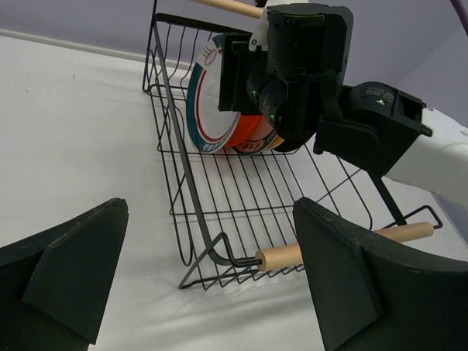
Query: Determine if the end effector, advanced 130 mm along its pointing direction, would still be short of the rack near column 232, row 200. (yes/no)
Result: yes
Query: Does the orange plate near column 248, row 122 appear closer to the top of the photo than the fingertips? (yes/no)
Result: yes
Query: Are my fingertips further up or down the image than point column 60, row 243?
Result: up
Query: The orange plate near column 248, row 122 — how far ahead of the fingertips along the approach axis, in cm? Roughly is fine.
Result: 30 cm
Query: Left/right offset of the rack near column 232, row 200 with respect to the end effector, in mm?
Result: right by 25 mm
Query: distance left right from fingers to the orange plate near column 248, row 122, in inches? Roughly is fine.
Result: right by 2 in
